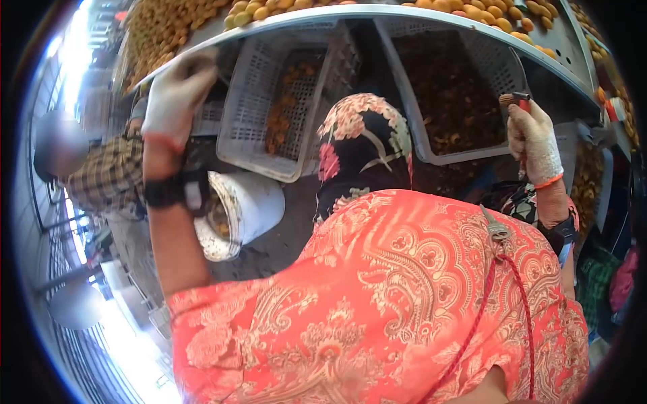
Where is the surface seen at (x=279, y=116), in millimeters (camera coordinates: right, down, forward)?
(-215, -348, 802)

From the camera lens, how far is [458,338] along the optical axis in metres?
0.10

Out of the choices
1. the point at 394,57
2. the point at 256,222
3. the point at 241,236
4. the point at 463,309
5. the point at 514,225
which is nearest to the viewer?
the point at 463,309

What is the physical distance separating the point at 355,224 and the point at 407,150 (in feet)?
0.59

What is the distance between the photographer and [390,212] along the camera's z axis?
0.19 metres

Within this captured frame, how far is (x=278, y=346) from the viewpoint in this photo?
0.12 m

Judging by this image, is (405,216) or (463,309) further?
(405,216)

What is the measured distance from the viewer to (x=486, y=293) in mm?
112

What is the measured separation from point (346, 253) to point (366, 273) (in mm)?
26

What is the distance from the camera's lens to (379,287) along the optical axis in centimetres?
14.0

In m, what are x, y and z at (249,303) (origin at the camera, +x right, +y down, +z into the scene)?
(-0.072, 0.093, 0.157)

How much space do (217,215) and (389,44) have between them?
2.859ft

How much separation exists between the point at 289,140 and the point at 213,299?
0.74 metres

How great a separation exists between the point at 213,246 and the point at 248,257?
1.314 ft

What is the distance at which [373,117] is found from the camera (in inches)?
10.31

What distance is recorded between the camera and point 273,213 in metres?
0.82

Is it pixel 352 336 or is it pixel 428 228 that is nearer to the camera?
pixel 352 336

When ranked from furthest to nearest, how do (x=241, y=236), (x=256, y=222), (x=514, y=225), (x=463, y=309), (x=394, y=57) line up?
(x=256, y=222) → (x=241, y=236) → (x=394, y=57) → (x=514, y=225) → (x=463, y=309)

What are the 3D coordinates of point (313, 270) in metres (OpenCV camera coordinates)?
(-0.014, 0.061, 0.167)

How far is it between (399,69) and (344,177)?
320mm

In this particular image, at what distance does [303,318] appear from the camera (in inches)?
5.30

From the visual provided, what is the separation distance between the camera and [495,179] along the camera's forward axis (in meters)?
0.56

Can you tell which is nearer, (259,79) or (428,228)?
(428,228)
